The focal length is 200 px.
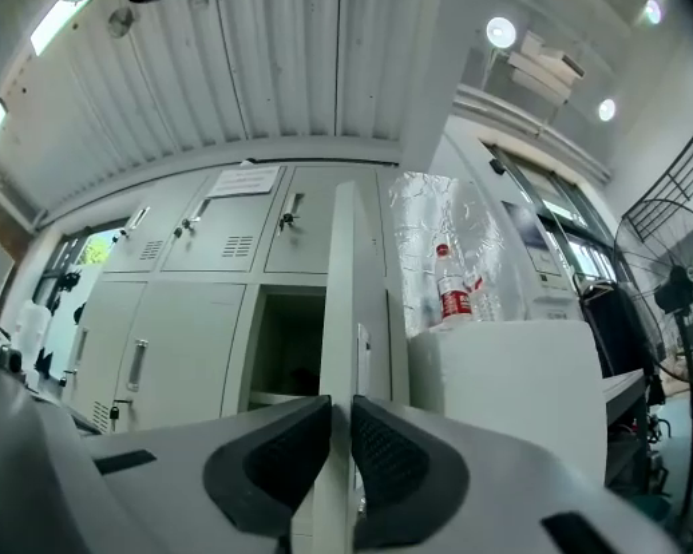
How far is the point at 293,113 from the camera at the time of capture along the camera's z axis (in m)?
1.32

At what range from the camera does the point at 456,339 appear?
0.30 metres

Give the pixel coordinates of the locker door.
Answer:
[340, 270]

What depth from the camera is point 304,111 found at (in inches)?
51.64

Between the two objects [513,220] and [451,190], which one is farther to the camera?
[513,220]

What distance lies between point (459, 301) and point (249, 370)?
17.75 inches

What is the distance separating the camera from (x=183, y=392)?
275 mm

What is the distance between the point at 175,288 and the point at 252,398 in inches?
12.17

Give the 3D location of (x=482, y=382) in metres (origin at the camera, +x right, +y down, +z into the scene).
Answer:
(0.224, 0.167, 0.268)

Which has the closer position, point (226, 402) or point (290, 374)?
point (226, 402)

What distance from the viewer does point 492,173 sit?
170.6cm

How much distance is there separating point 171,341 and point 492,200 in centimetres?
207.1

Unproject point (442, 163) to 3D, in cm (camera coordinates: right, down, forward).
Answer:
(87.2, -104.8, 165.0)

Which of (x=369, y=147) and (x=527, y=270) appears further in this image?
(x=369, y=147)

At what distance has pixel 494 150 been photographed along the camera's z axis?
112.27 inches

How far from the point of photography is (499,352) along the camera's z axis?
0.966 feet

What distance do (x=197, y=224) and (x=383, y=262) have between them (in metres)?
0.52

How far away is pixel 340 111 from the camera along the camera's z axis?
1.33m
